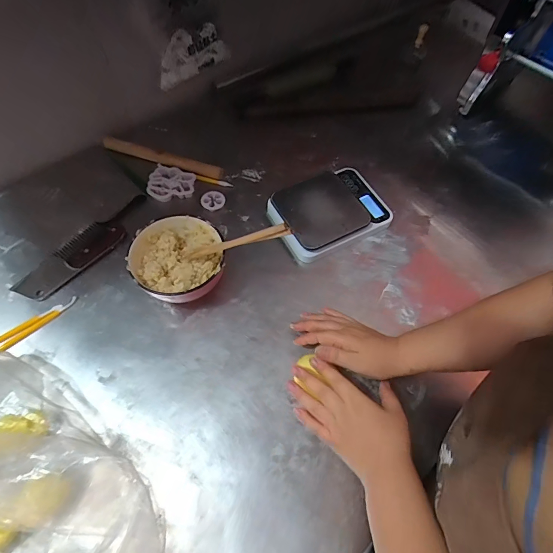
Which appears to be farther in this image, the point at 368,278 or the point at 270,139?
the point at 270,139

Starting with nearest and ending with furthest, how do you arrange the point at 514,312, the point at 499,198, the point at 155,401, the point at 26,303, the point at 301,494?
the point at 514,312
the point at 301,494
the point at 155,401
the point at 26,303
the point at 499,198

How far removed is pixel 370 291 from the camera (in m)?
0.565

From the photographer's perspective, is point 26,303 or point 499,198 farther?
point 499,198

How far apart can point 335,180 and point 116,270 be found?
0.415m

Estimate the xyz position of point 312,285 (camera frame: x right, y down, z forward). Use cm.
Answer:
(5.9, 1.5, 56.6)

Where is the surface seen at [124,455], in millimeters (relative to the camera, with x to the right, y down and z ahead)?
(-194, 229, 440)

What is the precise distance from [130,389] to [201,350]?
4.26 inches

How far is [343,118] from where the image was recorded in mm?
792

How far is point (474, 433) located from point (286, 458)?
264mm

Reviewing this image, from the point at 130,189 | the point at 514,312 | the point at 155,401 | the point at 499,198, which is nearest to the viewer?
the point at 514,312

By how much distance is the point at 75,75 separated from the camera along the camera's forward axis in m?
0.615

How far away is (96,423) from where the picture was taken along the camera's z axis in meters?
0.458

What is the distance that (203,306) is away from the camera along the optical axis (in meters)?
0.547

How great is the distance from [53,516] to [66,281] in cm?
32.1

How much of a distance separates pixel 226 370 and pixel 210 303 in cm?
11.1

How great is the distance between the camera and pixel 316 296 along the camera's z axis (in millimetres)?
558

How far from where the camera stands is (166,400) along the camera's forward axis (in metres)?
0.475

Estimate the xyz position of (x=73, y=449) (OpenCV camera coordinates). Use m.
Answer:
(-0.213, 0.182, 0.363)

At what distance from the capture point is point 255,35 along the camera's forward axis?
895 mm

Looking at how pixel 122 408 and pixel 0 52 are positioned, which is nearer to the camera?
pixel 122 408

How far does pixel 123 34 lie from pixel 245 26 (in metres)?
0.431

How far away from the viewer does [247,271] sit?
568mm
